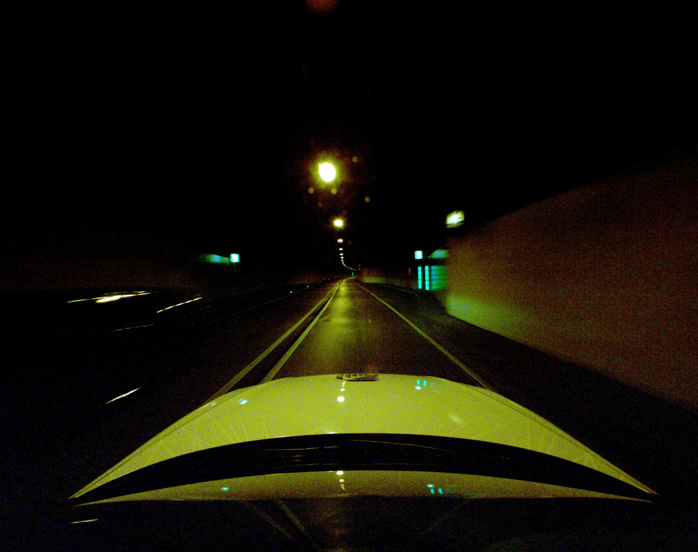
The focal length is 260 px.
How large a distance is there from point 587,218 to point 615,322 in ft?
4.58

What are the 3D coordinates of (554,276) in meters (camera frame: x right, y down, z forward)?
(3.23, 0.04, 4.20)

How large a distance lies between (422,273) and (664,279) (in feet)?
59.5

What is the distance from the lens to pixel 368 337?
641 cm

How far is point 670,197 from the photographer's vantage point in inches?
105

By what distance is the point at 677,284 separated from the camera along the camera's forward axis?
263 cm

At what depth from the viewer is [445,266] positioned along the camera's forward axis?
9.72m

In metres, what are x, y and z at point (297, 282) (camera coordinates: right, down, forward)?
(-8.92, 1.23, 41.46)

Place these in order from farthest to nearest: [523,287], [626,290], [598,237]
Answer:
[523,287] > [598,237] > [626,290]

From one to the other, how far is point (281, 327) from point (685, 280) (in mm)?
7660

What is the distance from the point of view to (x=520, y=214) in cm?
501

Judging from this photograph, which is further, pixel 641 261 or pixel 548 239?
pixel 548 239

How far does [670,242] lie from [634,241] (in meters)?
0.35

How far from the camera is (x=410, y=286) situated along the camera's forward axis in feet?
79.7

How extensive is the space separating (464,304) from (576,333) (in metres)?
3.82

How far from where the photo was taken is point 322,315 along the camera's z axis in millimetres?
9897

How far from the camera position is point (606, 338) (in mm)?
3389

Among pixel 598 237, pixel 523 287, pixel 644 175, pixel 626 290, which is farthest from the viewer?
pixel 523 287

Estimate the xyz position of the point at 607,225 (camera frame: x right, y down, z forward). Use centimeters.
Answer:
(323, -62, 332)

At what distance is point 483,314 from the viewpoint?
6558mm

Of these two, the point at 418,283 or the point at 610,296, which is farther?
the point at 418,283

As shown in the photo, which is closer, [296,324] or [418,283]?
[296,324]

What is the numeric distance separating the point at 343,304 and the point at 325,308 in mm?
1766
